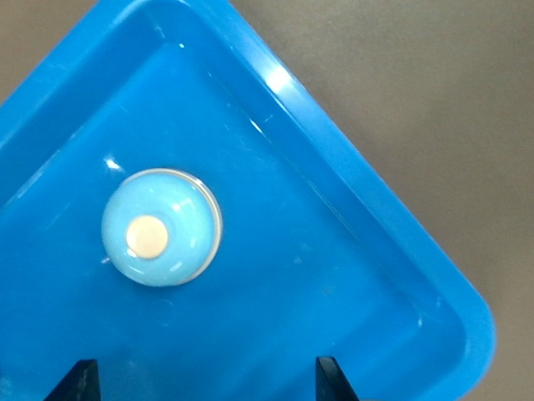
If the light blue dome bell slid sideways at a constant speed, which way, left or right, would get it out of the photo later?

right

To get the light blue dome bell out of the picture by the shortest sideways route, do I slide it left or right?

left

